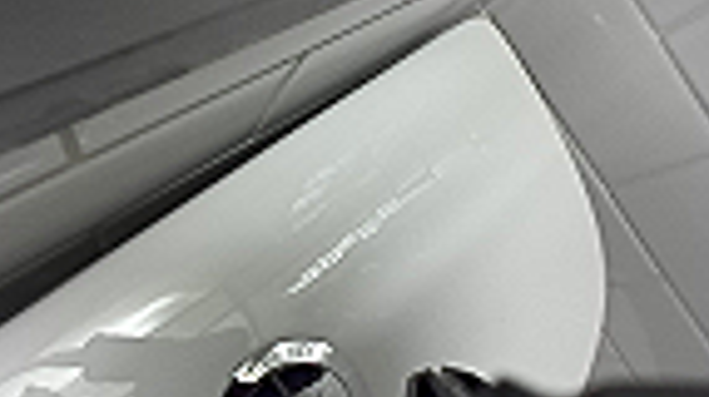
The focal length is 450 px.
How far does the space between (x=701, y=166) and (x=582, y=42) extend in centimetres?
10.5

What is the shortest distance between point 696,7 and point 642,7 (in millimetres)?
25

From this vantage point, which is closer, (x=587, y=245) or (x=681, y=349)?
(x=587, y=245)

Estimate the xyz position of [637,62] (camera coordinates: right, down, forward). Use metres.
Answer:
(0.170, -0.082, 0.270)

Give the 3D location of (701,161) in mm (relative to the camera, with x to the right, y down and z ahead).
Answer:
(211, -23, 271)

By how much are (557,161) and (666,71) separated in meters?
0.08

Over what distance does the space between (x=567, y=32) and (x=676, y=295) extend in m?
0.21

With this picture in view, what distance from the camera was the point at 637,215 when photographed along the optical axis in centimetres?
31.6

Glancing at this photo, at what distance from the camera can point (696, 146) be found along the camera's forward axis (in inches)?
10.62

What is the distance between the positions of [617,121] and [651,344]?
0.20m

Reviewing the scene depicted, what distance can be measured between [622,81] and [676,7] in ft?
0.16

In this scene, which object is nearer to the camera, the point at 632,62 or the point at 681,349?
the point at 632,62

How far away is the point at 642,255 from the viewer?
1.074 ft

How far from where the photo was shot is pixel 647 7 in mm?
254

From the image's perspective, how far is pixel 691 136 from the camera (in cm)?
26.9

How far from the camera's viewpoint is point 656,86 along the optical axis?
269 millimetres

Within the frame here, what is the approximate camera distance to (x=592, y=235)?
26.3 cm

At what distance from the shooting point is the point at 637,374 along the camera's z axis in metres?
0.38

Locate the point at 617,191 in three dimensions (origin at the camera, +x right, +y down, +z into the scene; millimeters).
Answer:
(187, -5, 317)

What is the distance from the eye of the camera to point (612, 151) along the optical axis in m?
0.31
